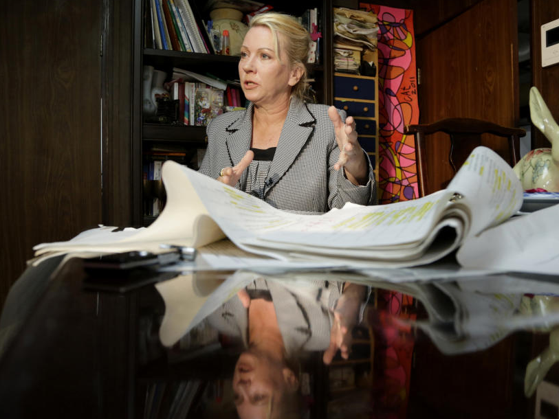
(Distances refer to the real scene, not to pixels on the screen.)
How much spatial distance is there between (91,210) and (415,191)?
2036mm

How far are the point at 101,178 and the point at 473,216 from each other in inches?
83.4

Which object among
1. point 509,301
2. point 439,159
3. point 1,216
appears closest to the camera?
point 509,301

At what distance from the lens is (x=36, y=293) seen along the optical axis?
0.26m

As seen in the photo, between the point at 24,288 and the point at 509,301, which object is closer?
the point at 509,301

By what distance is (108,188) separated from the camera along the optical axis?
2183 mm

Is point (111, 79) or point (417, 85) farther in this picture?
point (417, 85)

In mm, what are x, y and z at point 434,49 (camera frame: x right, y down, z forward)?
(1103, -1139, 3217)

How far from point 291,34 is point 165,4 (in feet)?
2.68

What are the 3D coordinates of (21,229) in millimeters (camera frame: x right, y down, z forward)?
(-1167, 89, 2092)

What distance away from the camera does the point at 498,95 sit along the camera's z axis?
2.63m

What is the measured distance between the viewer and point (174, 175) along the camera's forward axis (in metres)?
0.40

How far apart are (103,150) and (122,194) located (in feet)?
0.76

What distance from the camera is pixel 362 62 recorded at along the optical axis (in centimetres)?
273

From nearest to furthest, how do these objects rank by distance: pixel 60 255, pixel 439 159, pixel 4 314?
pixel 4 314
pixel 60 255
pixel 439 159

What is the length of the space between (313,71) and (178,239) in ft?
7.13

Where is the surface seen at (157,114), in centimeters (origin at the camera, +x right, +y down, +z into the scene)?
(-60, -47, 225)

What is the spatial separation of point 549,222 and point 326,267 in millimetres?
224

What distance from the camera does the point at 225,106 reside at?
2.38 meters

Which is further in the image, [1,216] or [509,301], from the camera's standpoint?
[1,216]

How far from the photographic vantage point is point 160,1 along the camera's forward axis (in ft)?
7.20

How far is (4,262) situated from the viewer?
207 centimetres

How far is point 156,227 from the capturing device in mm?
419
